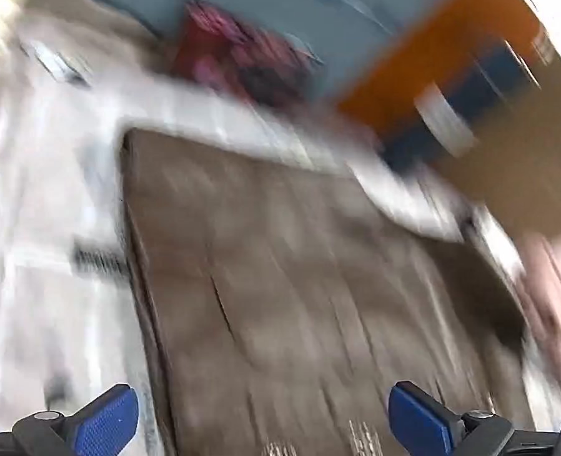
How far off is the folded brown garment seen at <295, 297> from whoever took this picture? Roughly is fine. Say it as you would aloud. Not visible? Then just say skip.
=> twenty-eight centimetres
What's the depth of pixel <252, 185> in this frame? Roughly is fine. Say it as you would aloud.
=> thirty centimetres
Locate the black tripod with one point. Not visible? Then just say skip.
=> skip
